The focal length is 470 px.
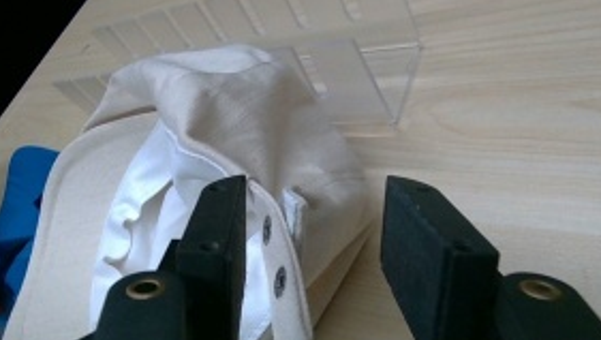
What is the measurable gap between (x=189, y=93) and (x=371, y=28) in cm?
16.1

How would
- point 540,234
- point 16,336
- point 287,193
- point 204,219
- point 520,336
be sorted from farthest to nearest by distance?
point 16,336
point 540,234
point 287,193
point 204,219
point 520,336

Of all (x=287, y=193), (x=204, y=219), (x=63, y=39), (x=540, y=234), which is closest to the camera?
(x=204, y=219)

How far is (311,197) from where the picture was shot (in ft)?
0.617

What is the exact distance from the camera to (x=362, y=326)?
0.711ft

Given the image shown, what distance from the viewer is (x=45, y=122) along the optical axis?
1.703 ft

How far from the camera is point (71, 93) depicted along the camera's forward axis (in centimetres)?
39.2

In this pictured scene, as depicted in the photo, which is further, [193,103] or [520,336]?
[193,103]

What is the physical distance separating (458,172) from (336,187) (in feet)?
0.249

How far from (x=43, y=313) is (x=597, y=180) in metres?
0.286

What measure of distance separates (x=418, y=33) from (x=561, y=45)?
0.282 ft

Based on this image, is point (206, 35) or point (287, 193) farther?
point (206, 35)

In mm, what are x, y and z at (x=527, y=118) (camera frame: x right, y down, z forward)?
(113, -26, 238)

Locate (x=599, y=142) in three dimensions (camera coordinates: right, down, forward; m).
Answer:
(0.134, -0.012, 0.215)

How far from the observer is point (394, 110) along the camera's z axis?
28.2 centimetres

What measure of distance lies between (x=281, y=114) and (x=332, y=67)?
6.2cm

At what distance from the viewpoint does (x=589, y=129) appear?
0.221 metres

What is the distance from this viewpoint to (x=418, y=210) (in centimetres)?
8.7

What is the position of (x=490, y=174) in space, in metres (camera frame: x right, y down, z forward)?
(0.092, 0.002, 0.231)

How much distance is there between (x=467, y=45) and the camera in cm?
28.4

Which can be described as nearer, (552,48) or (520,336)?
(520,336)

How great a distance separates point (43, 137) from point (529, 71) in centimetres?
47.5

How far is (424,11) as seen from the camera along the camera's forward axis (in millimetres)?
318
